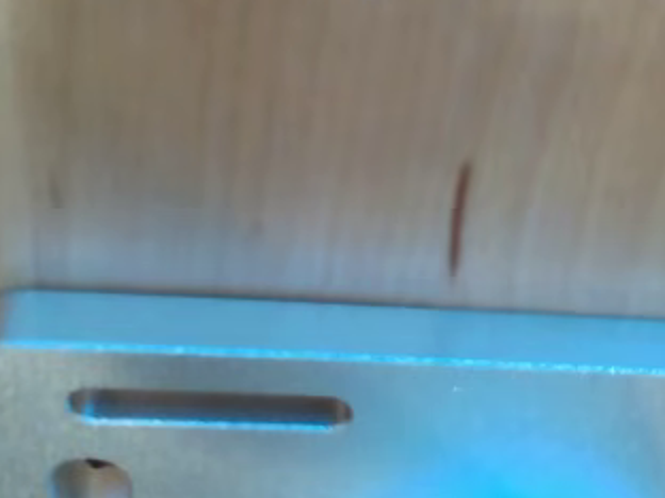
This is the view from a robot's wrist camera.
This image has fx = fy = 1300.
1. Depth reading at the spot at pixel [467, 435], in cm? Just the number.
17
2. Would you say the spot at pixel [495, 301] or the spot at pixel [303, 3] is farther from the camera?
spot at pixel [495, 301]
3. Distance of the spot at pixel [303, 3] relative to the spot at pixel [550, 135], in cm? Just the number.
3
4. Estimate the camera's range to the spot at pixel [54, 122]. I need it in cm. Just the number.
14
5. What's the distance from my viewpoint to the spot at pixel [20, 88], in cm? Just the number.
14
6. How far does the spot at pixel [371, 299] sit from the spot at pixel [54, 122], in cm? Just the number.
4
